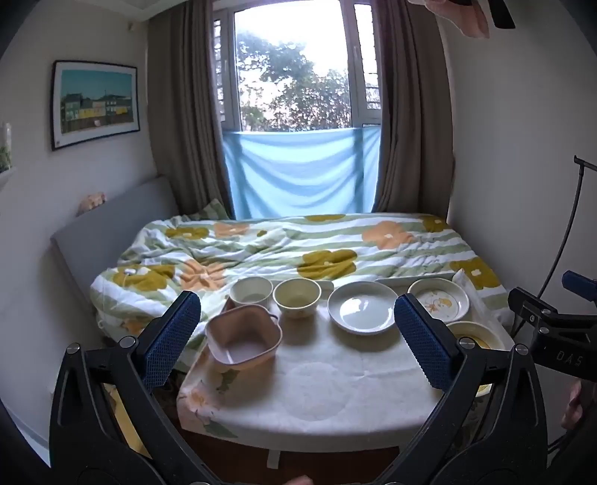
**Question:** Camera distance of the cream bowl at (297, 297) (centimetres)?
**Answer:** 56.9 cm

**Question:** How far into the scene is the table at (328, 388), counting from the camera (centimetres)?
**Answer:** 34.3 cm

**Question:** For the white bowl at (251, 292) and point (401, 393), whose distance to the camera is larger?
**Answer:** the white bowl at (251, 292)

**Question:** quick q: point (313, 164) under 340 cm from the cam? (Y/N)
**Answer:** Y

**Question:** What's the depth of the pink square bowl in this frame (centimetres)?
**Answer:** 46.1 cm

